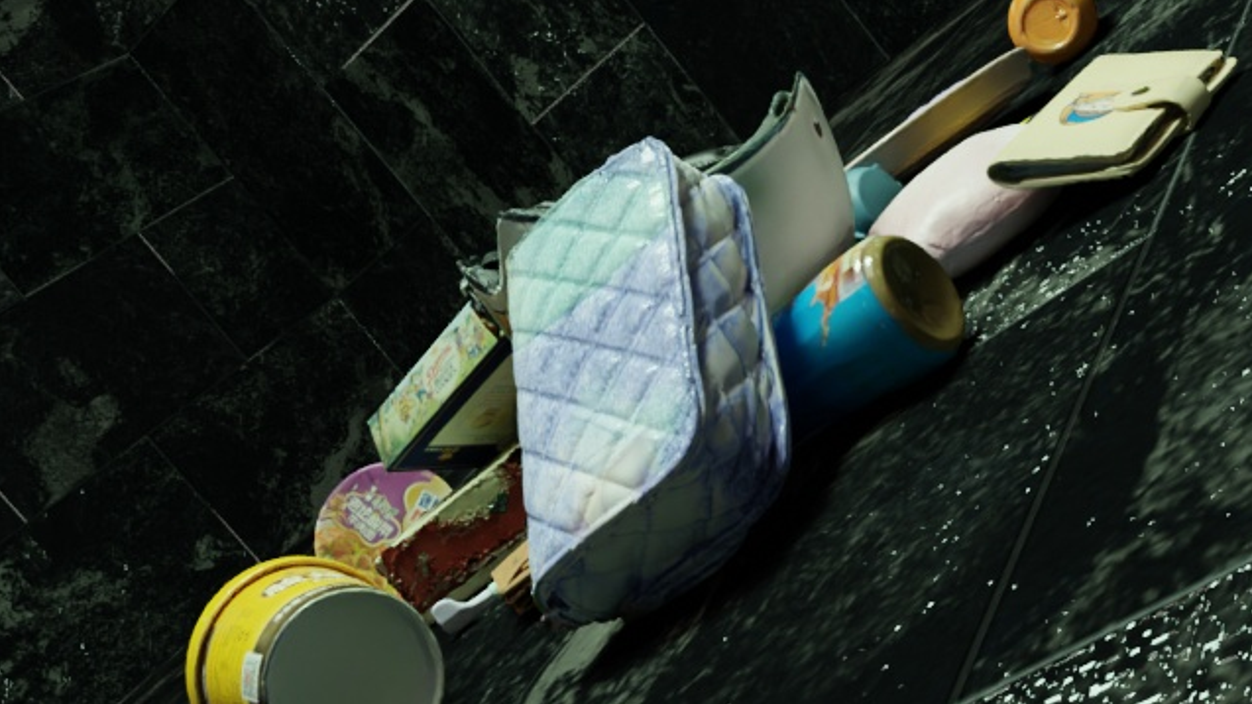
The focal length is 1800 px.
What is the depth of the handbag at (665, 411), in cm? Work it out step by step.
Endpoints: (627, 147), (668, 603)
Physical size ≈ 20.1 cm
Size in the image = sqrt((668 - 627)^2 + (603 - 147)^2) = 458 px
Distance from the camera = focal length * physical size / size in the image = 1800 * 20.1 / 458 = 79.0 cm
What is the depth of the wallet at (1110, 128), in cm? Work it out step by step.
Endpoints: (988, 175), (1235, 60)
Physical size ≈ 13.1 cm
Size in the image = sqrt((1235 - 988)^2 + (175 - 60)^2) = 272 px
Distance from the camera = focal length * physical size / size in the image = 1800 * 13.1 / 272 = 86.7 cm
